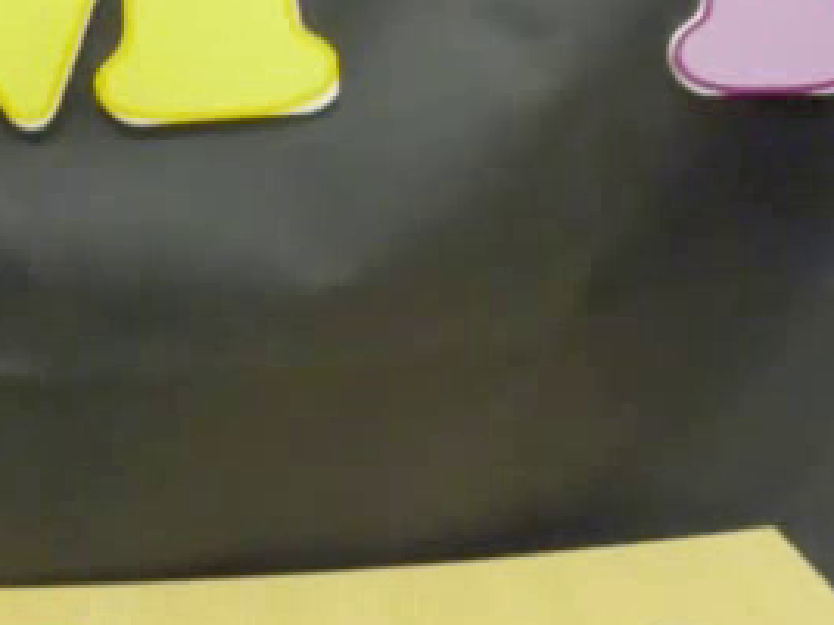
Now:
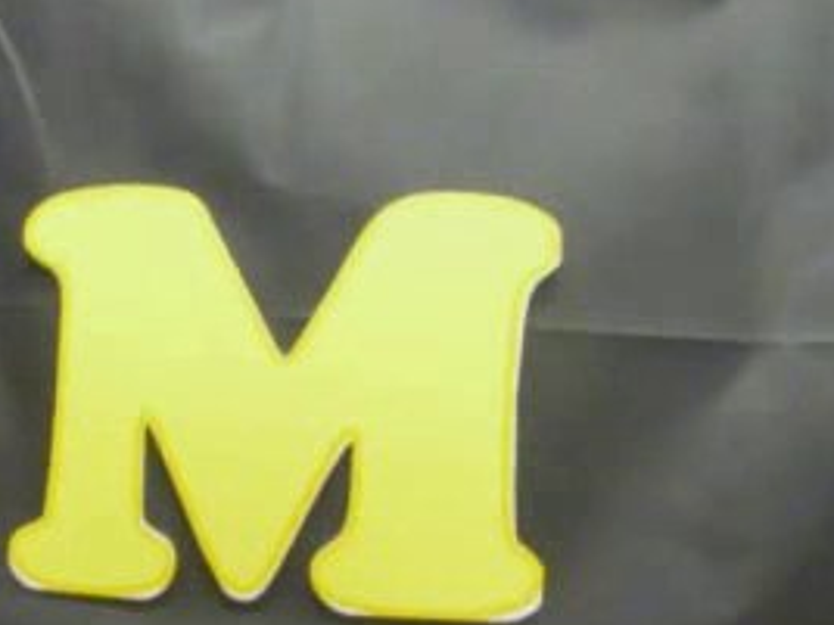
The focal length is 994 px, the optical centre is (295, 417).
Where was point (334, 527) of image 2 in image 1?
[113, 40]
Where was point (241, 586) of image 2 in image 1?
[30, 114]
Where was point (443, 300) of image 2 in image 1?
out of view
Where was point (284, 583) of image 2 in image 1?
[72, 103]
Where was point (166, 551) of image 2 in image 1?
out of view
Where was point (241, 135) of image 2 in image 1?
out of view
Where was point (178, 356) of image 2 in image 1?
out of view
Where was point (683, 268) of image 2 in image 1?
out of view
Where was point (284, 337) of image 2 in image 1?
out of view
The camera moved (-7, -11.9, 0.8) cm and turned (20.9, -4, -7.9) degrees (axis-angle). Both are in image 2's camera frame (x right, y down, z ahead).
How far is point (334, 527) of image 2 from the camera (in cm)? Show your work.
In image 1: (113, 40)
Lens distortion: too large to triangulate
Depth ~ 59.8 cm
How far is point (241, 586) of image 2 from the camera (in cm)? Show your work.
In image 1: (30, 114)
Lens distortion: too large to triangulate
Depth ~ 59.7 cm
